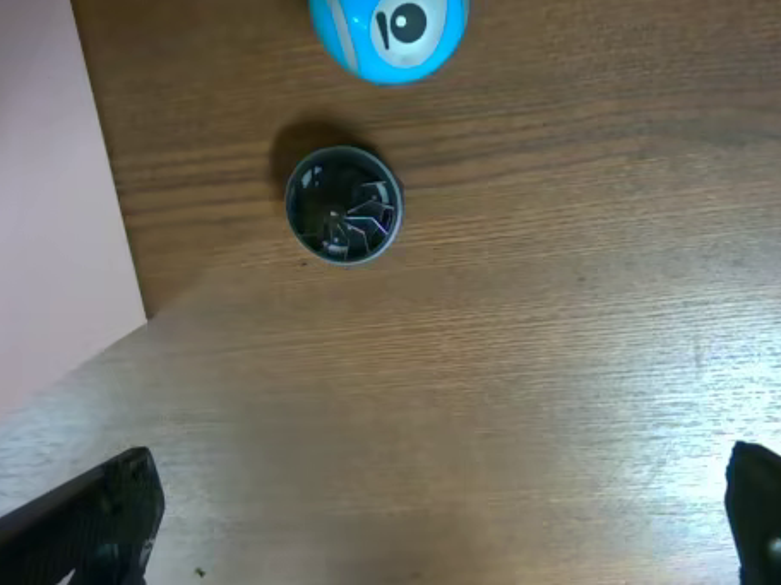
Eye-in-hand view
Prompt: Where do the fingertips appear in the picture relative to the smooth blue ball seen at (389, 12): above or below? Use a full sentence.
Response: In the picture, the fingertips are below the smooth blue ball seen at (389, 12).

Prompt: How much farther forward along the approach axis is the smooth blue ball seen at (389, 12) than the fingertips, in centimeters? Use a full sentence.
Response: Along the gripper's pointing direction, the smooth blue ball seen at (389, 12) lies ahead of the fingertips by 13.6 centimeters.

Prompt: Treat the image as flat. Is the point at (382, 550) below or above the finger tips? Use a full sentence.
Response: The point at (382, 550) appears below the finger tips in the image.

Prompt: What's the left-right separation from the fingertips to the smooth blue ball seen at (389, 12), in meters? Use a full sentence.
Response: The lateral offset of the smooth blue ball seen at (389, 12) from the gripper fingertips is 0.014 meters left.

